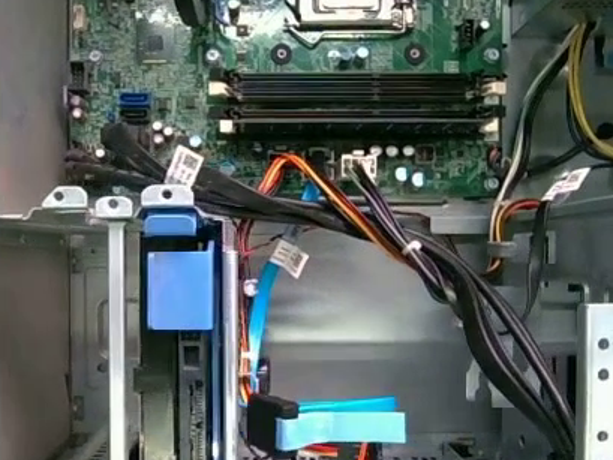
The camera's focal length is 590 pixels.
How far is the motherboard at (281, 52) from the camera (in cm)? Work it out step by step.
Real span: about 24.4 cm
Edges: (71, 52), (504, 52)
Span in pixels = 504 - 71 = 433 px
Distance = focal length * real span / span in pixels = 590 * 24.4 / 433 = 33.2 cm
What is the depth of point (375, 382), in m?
0.354
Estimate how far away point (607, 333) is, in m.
0.189
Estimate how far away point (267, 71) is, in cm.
33.3
